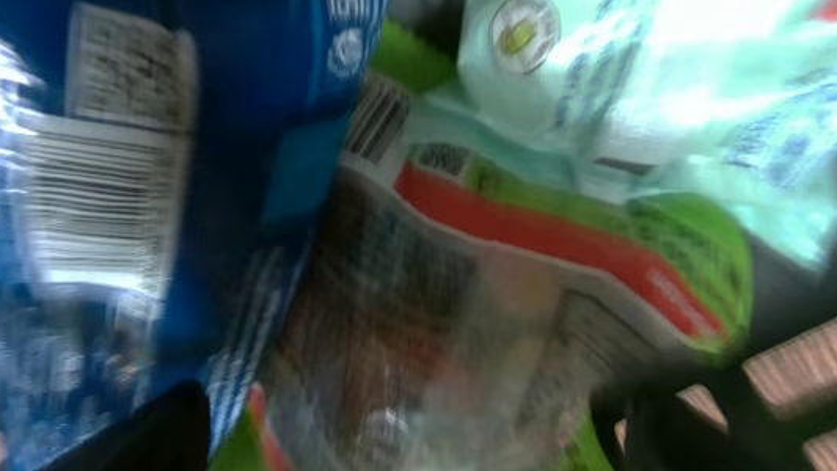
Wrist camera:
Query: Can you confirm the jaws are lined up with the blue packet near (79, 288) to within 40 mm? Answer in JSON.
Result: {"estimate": false}
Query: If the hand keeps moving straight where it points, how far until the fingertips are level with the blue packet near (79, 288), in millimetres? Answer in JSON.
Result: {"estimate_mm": 8}
